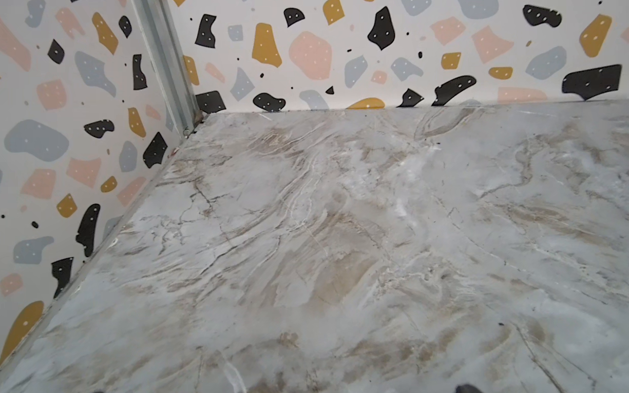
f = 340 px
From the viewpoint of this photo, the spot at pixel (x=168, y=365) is twenty-one centimetres away.
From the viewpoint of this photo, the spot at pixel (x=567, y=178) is thirty-two centimetres away.
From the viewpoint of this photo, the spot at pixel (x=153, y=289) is twenty-six centimetres away.
